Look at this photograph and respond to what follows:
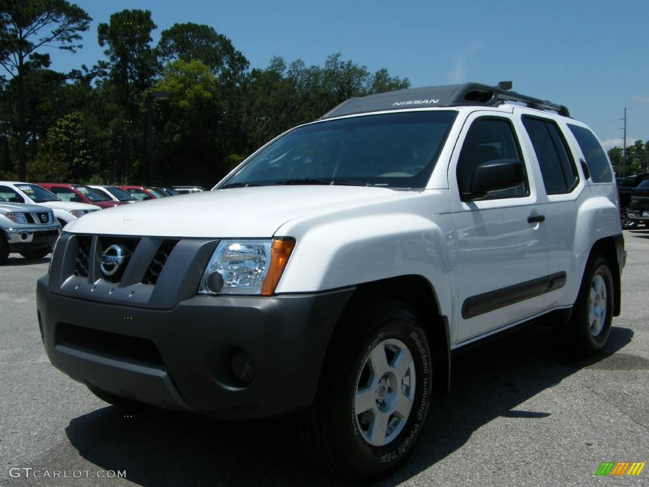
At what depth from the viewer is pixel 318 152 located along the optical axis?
4.00 meters

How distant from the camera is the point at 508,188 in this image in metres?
3.48

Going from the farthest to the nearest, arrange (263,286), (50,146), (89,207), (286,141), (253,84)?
(253,84)
(50,146)
(89,207)
(286,141)
(263,286)

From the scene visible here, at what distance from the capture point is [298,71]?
61.3 meters

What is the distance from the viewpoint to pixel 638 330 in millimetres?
6007

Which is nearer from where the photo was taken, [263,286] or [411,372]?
[263,286]

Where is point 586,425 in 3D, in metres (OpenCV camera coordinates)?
(1.49, 1.03, 3.55)

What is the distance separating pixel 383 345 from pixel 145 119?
56.9m

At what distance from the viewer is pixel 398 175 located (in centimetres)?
347

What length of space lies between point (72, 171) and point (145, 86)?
10.5 meters

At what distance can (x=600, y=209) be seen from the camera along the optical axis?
4822mm

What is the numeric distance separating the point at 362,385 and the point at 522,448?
3.42 feet

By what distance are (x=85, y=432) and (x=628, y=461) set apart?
9.38 ft

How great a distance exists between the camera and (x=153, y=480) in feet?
9.54

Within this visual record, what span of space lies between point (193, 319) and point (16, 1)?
43587 mm

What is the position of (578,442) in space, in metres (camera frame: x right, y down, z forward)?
(1.34, 1.06, 3.31)

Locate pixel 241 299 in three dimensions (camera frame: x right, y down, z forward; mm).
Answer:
(-322, 218, 2440)

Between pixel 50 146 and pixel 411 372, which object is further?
pixel 50 146

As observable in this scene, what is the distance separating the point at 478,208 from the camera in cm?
351

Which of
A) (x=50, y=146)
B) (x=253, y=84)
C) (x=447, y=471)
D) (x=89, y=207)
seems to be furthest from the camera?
(x=253, y=84)

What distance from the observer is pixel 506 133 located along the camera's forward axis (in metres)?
4.14

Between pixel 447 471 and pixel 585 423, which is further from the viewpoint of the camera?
pixel 585 423

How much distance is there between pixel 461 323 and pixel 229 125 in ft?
203
